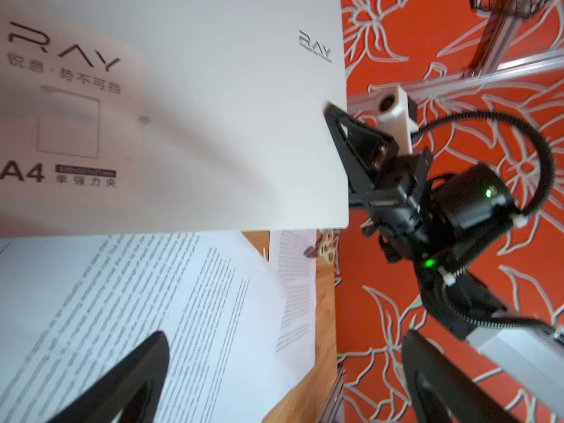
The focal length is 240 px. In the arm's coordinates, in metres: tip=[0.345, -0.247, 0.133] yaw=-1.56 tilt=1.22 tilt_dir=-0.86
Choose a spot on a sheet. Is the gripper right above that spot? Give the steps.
Sheet: at (60, 308)
Spot straight below the gripper: (104, 315)
Error right in the image: about -0.022 m
Error up in the image: about 0.007 m
Image right, in the arm's axes = (cos(yaw), sin(yaw)) = (cos(-1.56), sin(-1.56)) = (0.011, -1.000)
Image up, in the arm's axes = (-sin(yaw), cos(yaw)) = (1.000, 0.011)
Move = error right * image right + error up * image up = -0.022 * (0.011, -1.000) + 0.007 * (1.000, 0.011) = (0.007, 0.022) m
New position = tip + move = (0.345, -0.247) + (0.007, 0.022) = (0.352, -0.225) m
Distance to move = sqrt(0.007^2 + 0.022^2) = 0.023 m
Lined up (within 0.02 m)? 0.023 >= 0.02, so no
